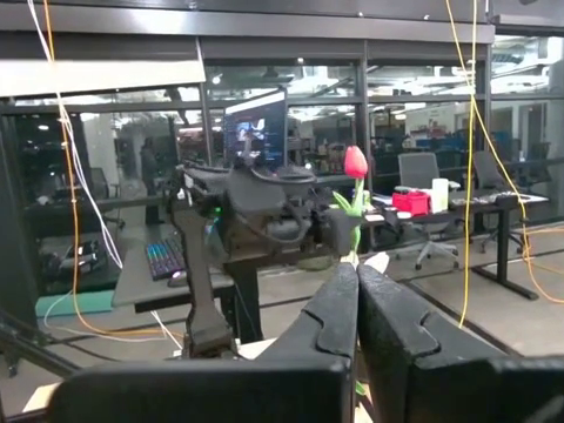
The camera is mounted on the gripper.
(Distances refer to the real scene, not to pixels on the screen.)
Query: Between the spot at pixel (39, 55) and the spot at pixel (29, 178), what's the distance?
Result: 3.2 feet
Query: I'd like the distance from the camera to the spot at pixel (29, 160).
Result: 11.0 feet
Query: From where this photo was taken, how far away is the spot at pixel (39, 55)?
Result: 10.6 feet
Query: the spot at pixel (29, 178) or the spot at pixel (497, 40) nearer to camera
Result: the spot at pixel (29, 178)
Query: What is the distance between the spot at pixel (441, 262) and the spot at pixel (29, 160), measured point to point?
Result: 12.8 feet
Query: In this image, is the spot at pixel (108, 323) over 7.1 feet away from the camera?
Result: yes
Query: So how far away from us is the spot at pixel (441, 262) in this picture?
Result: 12.6 feet
